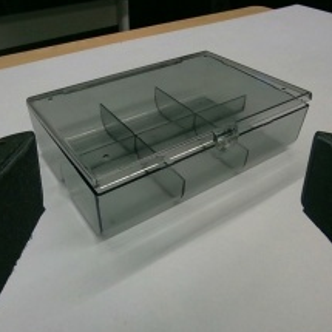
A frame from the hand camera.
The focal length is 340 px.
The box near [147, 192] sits 0.205m from the camera.
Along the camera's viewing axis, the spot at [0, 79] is 0.390m out.
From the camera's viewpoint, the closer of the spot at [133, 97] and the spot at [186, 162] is the spot at [186, 162].
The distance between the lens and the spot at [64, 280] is 0.188m.
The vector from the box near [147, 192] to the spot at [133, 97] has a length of 0.129m.
